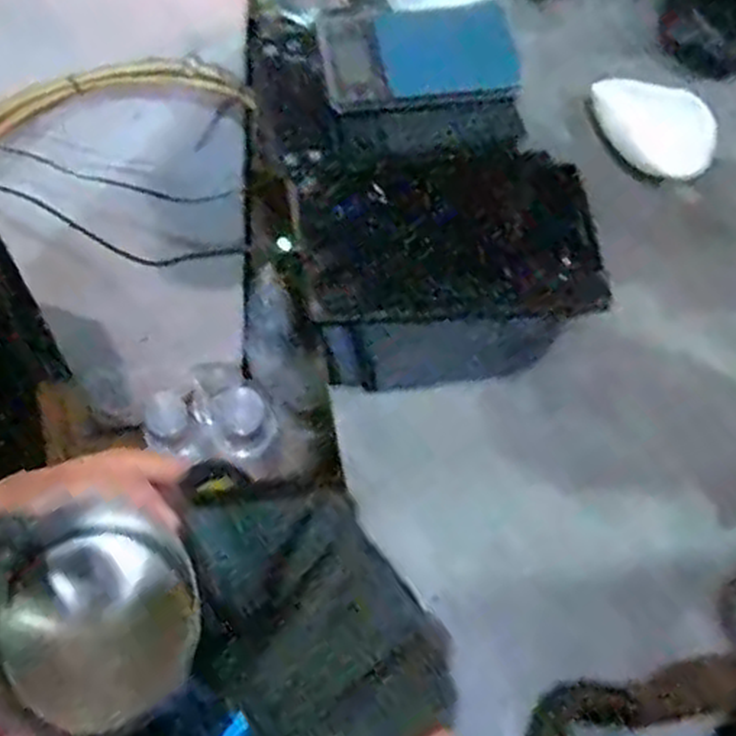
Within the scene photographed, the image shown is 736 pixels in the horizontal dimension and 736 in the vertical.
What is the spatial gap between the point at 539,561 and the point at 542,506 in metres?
0.035

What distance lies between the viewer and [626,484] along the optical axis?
58.1 centimetres

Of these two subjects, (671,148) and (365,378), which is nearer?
(365,378)

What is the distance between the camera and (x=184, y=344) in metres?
1.093

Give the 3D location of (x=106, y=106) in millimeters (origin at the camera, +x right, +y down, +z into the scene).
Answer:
(-220, -220, 686)

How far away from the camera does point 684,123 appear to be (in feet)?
2.153

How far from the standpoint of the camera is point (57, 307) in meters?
0.999

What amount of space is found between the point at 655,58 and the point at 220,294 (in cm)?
56.6

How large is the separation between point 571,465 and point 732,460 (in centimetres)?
10.4

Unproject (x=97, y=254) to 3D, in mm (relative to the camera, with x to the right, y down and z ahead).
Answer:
(-318, -134, 967)

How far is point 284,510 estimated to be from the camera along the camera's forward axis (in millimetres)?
371

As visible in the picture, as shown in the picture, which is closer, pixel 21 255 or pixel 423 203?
pixel 423 203

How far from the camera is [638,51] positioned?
2.339 feet

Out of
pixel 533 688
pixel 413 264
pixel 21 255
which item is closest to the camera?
pixel 533 688

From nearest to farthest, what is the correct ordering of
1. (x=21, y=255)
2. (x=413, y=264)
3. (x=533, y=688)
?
(x=533, y=688) → (x=413, y=264) → (x=21, y=255)

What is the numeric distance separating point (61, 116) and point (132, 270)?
33.3cm

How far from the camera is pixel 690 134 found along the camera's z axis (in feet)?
2.150

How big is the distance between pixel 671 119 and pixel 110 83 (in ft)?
1.420

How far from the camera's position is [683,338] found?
1.994 feet

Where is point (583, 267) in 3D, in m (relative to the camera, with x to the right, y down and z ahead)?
(0.148, -0.072, 0.616)

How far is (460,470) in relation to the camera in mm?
573

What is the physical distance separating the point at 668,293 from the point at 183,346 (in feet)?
2.149
